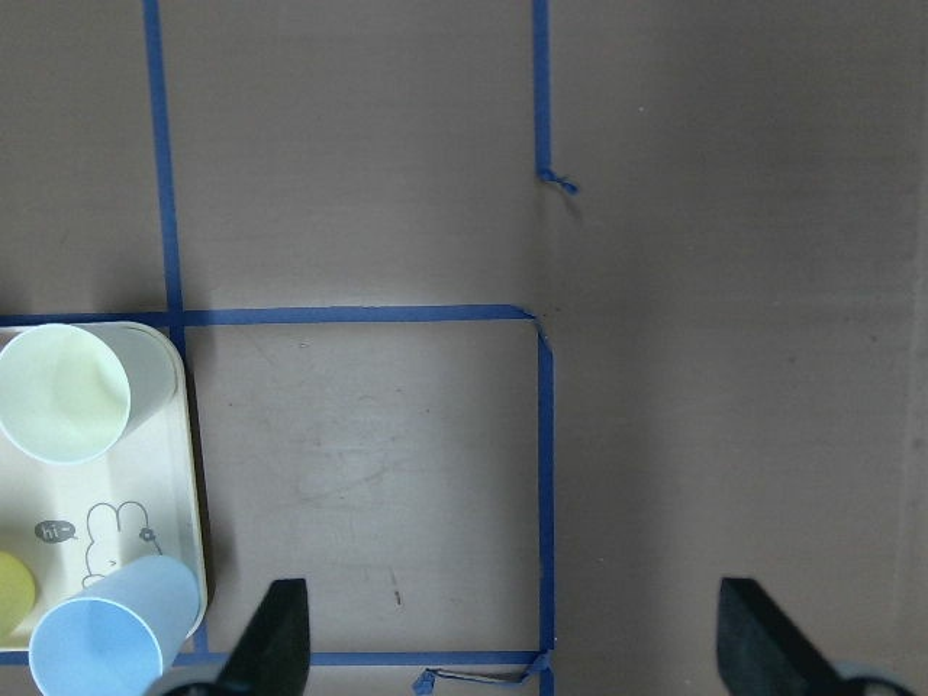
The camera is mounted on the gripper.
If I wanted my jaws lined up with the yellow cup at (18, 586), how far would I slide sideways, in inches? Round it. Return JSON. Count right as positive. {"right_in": -12}
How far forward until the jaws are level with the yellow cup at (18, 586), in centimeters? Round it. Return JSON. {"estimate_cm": 27}
